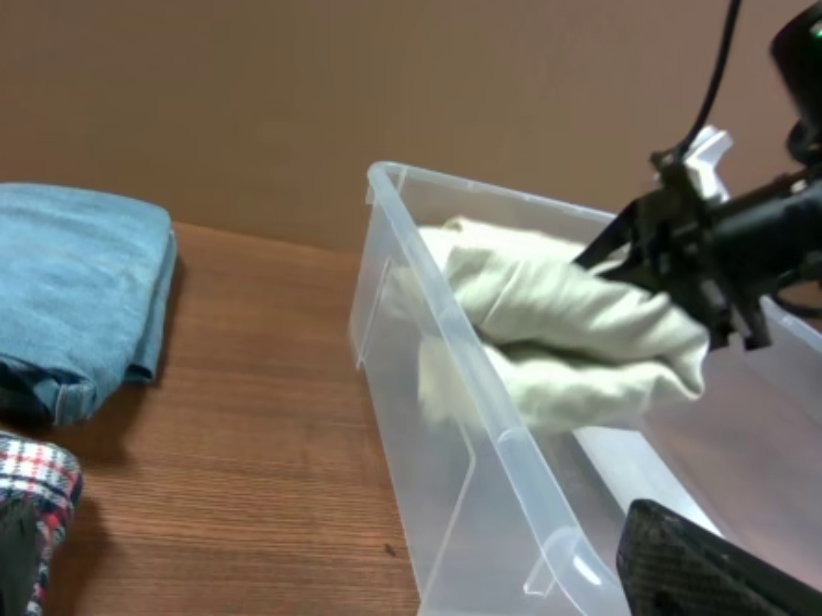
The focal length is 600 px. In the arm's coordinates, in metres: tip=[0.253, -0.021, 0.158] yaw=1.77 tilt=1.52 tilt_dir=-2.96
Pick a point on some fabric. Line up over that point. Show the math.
Fabric: at (594, 346)
Where the gripper would land: below the image
Error right in the image ≈ 0.169 m
Error up in the image ≈ 0.219 m
Image right, in the arm's axes = (cos(yaw), sin(yaw)) = (cos(1.77), sin(1.77)) = (-0.198, 0.980)
Image up, in the arm's axes = (-sin(yaw), cos(yaw)) = (-0.980, -0.198)
Move = error right × image right + error up × image up = 0.169 × (-0.198, 0.980) + 0.219 × (-0.980, -0.198) = (-0.248, 0.122) m
Target = tip + move = (0.253, -0.021) + (-0.248, 0.122) = (0.005, 0.101) m
Length of the move = √((-0.248)² + 0.122²) = 0.276 m
Already lined up (within 0.02 m)? 0.276 ≥ 0.02, so no
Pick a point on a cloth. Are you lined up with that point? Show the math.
Cloth: at (4, 314)
Where the gripper would land: below the image
Error right in the image ≈ -0.151 m
Error up in the image ≈ 0.218 m
Image right, in the arm's axes = (cos(yaw), sin(yaw)) = (cos(1.77), sin(1.77)) = (-0.198, 0.980)
Image up, in the arm's axes = (-sin(yaw), cos(yaw)) = (-0.980, -0.198)
Move = error right × image right + error up × image up = -0.151 × (-0.198, 0.980) + 0.218 × (-0.980, -0.198) = (-0.184, -0.191) m
Target = tip + move = (0.253, -0.021) + (-0.184, -0.191) = (0.069, -0.212) m
Length of the move = √((-0.184)² + (-0.191)²) = 0.265 m
Lined up (within 0.02 m)? 0.265 ≥ 0.02, so no
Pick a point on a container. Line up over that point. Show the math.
Container: at (787, 461)
Where the gripper would land: below the image
Error right in the image ≈ 0.325 m
Error up in the image ≈ 0.217 m
Image right, in the arm's axes = (cos(yaw), sin(yaw)) = (cos(1.77), sin(1.77)) = (-0.198, 0.980)
Image up, in the arm's axes = (-sin(yaw), cos(yaw)) = (-0.980, -0.198)
Move = error right × image right + error up × image up = 0.325 × (-0.198, 0.980) + 0.217 × (-0.980, -0.198) = (-0.277, 0.276) m
Target = tip + move = (0.253, -0.021) + (-0.277, 0.276) = (-0.024, 0.255) m
Length of the move = √((-0.277)² + 0.276²) = 0.391 m
Already lined up (within 0.02 m)? 0.391 ≥ 0.02, so no
